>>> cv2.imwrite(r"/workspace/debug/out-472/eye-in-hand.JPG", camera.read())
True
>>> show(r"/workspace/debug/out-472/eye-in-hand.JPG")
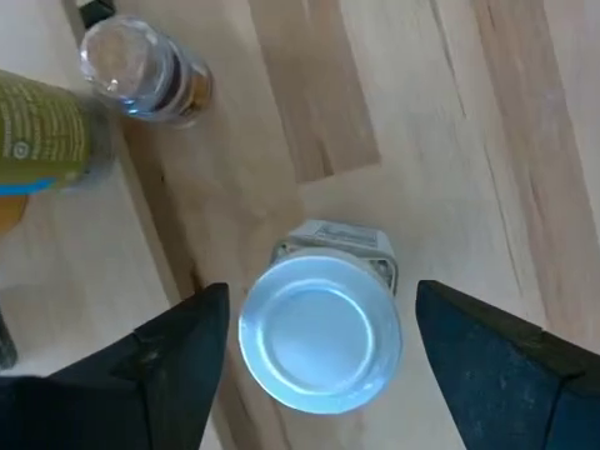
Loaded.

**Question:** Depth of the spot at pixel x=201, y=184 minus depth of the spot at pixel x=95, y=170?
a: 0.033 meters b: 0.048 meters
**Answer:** b: 0.048 meters

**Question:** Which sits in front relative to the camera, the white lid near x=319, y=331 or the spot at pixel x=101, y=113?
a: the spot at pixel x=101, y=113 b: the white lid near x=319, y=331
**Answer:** b: the white lid near x=319, y=331

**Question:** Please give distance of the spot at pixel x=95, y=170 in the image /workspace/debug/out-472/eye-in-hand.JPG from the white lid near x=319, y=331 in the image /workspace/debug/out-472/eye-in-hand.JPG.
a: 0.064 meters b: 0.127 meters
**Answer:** b: 0.127 meters

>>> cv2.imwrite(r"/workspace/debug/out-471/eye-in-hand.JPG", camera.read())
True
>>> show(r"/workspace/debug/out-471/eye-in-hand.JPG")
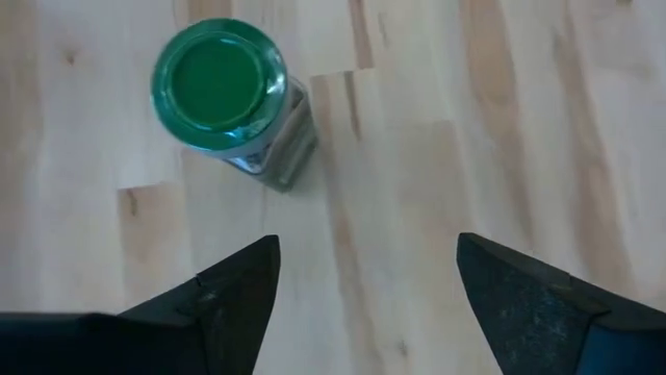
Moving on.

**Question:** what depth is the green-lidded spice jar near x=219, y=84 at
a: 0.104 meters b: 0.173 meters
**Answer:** a: 0.104 meters

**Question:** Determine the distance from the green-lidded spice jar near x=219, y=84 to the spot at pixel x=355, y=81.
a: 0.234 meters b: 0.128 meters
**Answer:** b: 0.128 meters

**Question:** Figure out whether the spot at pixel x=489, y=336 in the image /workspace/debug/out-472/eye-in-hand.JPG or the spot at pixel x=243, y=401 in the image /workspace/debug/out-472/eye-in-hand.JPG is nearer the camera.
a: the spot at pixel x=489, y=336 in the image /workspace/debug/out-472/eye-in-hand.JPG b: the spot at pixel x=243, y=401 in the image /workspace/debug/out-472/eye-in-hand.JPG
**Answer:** a: the spot at pixel x=489, y=336 in the image /workspace/debug/out-472/eye-in-hand.JPG

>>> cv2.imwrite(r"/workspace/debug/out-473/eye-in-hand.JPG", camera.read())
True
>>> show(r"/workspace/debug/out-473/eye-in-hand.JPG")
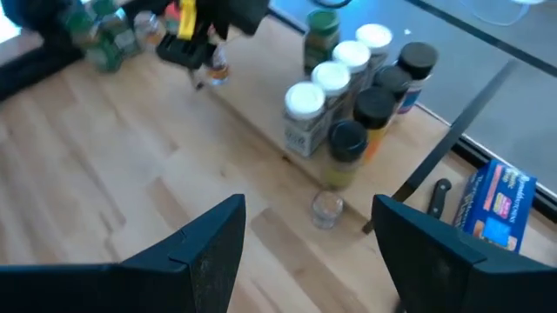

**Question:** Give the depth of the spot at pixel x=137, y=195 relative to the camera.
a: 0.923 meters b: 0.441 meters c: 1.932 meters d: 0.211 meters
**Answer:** b: 0.441 meters

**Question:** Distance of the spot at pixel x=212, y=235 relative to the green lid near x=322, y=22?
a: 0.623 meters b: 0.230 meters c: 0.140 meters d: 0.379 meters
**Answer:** d: 0.379 meters

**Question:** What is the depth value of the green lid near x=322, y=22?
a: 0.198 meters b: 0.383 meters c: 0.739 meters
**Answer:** b: 0.383 meters

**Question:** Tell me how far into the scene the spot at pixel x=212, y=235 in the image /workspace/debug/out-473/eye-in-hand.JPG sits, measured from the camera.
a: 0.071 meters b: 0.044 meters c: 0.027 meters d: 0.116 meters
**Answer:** a: 0.071 meters

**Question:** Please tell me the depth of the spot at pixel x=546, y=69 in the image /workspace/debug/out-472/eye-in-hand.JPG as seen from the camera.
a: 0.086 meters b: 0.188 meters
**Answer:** b: 0.188 meters

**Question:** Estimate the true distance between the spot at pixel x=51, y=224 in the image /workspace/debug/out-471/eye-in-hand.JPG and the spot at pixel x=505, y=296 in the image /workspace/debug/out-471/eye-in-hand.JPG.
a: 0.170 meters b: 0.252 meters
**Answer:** b: 0.252 meters

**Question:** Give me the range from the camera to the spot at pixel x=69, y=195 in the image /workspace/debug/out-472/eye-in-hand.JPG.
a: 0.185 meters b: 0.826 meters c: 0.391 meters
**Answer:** a: 0.185 meters

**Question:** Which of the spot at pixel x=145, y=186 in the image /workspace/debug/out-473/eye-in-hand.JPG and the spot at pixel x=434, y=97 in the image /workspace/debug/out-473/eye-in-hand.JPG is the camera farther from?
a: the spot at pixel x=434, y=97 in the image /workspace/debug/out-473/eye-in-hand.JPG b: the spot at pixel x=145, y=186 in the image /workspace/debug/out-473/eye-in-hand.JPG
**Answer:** a: the spot at pixel x=434, y=97 in the image /workspace/debug/out-473/eye-in-hand.JPG

